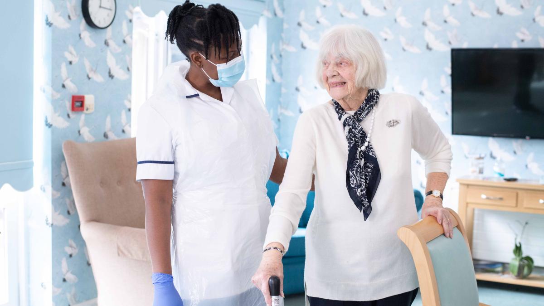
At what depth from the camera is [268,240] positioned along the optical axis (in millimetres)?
1312

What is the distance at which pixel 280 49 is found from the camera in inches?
200

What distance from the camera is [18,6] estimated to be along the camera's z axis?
275 cm

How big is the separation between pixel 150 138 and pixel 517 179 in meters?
3.30

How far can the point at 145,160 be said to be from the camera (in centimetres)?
147

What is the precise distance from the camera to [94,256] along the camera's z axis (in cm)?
283

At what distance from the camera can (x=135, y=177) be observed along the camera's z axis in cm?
315

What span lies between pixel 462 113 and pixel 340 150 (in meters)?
3.04

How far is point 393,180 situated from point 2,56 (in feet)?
6.92

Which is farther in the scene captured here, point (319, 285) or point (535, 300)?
point (535, 300)

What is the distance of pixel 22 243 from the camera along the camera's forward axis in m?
3.03

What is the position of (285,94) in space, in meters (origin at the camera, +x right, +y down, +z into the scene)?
(0.13, -0.54, 5.12)

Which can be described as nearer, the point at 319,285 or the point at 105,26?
the point at 319,285

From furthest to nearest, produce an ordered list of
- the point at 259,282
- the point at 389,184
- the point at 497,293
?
the point at 497,293
the point at 389,184
the point at 259,282

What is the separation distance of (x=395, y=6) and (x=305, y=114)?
3.35m

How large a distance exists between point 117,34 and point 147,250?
1.48m

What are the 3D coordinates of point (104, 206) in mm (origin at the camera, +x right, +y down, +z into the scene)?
(-887, 284, 2955)

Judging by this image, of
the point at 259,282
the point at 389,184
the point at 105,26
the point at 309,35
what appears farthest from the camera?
the point at 309,35

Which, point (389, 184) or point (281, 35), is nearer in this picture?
point (389, 184)

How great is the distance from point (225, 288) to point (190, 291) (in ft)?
0.32

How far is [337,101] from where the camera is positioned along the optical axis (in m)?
1.55

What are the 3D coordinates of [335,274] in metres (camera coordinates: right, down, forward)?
(0.17, 0.32, 1.47)

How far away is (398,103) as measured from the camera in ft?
5.05
